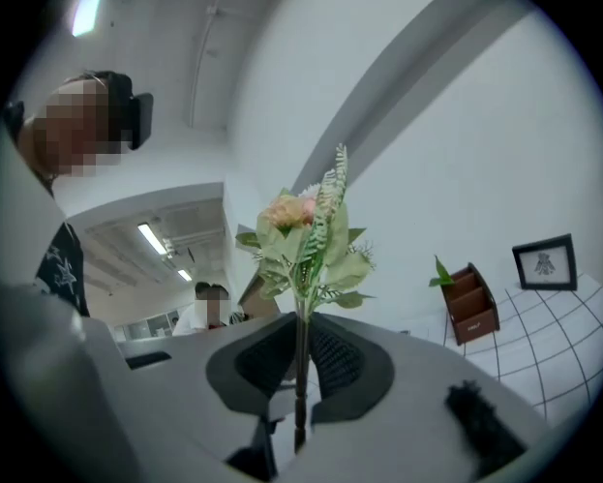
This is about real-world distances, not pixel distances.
Give me the direct distance from the point at 300,161 to the point at 212,189.
102.3 centimetres.
Which is nearest the camera out of the point at 409,267 and the point at 201,259?
The point at 409,267.
How far back from the lens is the point at 212,189?
118.8 centimetres.
